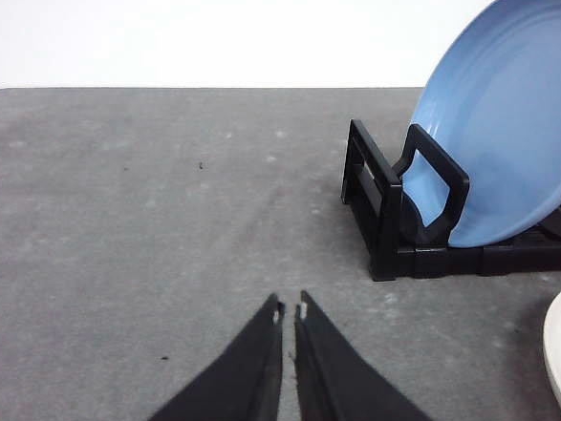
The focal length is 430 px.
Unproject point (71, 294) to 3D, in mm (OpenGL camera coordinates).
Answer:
(-140, -56, -297)

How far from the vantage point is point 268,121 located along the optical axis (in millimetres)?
579

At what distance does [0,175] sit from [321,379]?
0.463m

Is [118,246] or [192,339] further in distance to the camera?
[118,246]

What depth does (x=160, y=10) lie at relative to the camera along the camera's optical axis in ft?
2.128

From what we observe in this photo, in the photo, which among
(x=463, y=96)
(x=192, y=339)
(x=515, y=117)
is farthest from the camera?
(x=463, y=96)

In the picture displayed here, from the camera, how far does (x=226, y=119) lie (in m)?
0.583

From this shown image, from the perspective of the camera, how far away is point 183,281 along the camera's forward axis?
0.310 meters

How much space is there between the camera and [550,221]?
1.101ft

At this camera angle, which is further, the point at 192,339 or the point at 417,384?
the point at 192,339

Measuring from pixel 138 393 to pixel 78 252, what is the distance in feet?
0.471

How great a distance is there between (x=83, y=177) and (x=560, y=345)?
417mm

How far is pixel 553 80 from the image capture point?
0.947ft

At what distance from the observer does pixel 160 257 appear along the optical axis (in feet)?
1.089

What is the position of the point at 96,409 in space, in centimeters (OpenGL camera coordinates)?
(-9.4, -10.2, -22.7)

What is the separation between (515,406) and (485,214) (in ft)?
0.450

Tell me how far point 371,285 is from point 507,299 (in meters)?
0.094

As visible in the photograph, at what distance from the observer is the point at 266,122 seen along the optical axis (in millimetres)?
579

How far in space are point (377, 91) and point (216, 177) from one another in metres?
0.382

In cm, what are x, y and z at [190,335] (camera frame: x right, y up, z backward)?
(-5.5, -7.6, -26.8)

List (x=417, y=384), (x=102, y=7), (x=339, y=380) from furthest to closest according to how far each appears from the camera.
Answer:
(x=102, y=7)
(x=417, y=384)
(x=339, y=380)

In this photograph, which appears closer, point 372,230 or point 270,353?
point 270,353

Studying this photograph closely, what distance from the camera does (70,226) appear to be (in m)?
0.364
